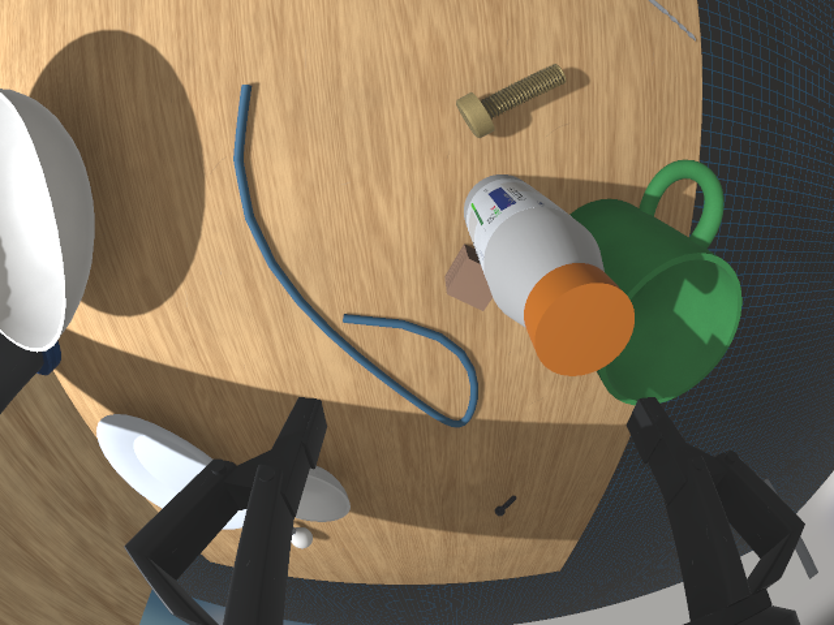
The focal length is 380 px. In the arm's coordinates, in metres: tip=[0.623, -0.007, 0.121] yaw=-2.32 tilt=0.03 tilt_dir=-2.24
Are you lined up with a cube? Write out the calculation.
Cube: pixel (468, 280)
Spot straight below the gripper: (461, 286)
Offset right in the image ≈ 0.004 m
Offset up in the image ≈ 0.003 m
Image right, in the arm's axes = (cos(yaw), sin(yaw)) = (cos(-2.32), sin(-2.32)) = (-0.681, -0.732)
Image up, in the arm's axes = (-sin(yaw), cos(yaw)) = (0.732, -0.681)
Move = offset right × image right + offset up × image up = 0.004 × (-0.681, -0.732) + 0.003 × (0.732, -0.681) = (-0.001, -0.005) m
New position = tip + move = (0.623, -0.007) + (-0.001, -0.005) = (0.622, -0.012) m
Length of the move = √((-0.001)² + (-0.005)²) = 0.005 m
Lined up (within 0.02 m)? 0.005 < 0.02, so yes
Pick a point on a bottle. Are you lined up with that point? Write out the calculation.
Bottle: pixel (547, 276)
Spot straight below the gripper: (461, 286)
Offset right in the image ≈ 0.014 m
Offset up in the image ≈ 0.047 m
Image right, in the arm's axes = (cos(yaw), sin(yaw)) = (cos(-2.32), sin(-2.32)) = (-0.681, -0.732)
Image up, in the arm's axes = (-sin(yaw), cos(yaw)) = (0.732, -0.681)
Move = offset right × image right + offset up × image up = 0.014 × (-0.681, -0.732) + 0.047 × (0.732, -0.681) = (0.025, -0.042) m
New position = tip + move = (0.623, -0.007) + (0.025, -0.042) = (0.648, -0.049) m
Length of the move = √(0.025² + (-0.042)²) = 0.049 m
Lined up (within 0.02 m)? 0.049 ≥ 0.02, so no
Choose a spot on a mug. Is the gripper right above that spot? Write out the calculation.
Mug: pixel (675, 300)
Spot straight below the gripper: (461, 286)
Offset right in the image ≈ 0.132 m
Offset up in the image ≈ 0.001 m
Image right, in the arm's axes = (cos(yaw), sin(yaw)) = (cos(-2.32), sin(-2.32)) = (-0.681, -0.732)
Image up, in the arm's axes = (-sin(yaw), cos(yaw)) = (0.732, -0.681)
Move = offset right × image right + offset up × image up = 0.132 × (-0.681, -0.732) + 0.001 × (0.732, -0.681) = (-0.089, -0.097) m
New position = tip + move = (0.623, -0.007) + (-0.089, -0.097) = (0.534, -0.104) m
Length of the move = √((-0.089)² + (-0.097)²) = 0.132 m
Lined up (within 0.02 m)? 0.132 ≥ 0.02, so no
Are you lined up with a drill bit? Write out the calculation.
Drill bit: pixel (671, 17)
Spot straight below the gripper: (461, 286)
Offset right in the image ≈ 0.124 m
Offset up in the image ≈ 0.170 m
Image right, in the arm's axes = (cos(yaw), sin(yaw)) = (cos(-2.32), sin(-2.32)) = (-0.681, -0.732)
Image up, in the arm's axes = (-sin(yaw), cos(yaw)) = (0.732, -0.681)
Move = offset right × image right + offset up × image up = 0.124 × (-0.681, -0.732) + 0.170 × (0.732, -0.681) = (0.040, -0.207) m
New position = tip + move = (0.623, -0.007) + (0.040, -0.207) = (0.663, -0.214) m
Length of the move = √(0.040² + (-0.207)²) = 0.211 m
Lined up (within 0.02 m)? 0.211 ≥ 0.02, so no
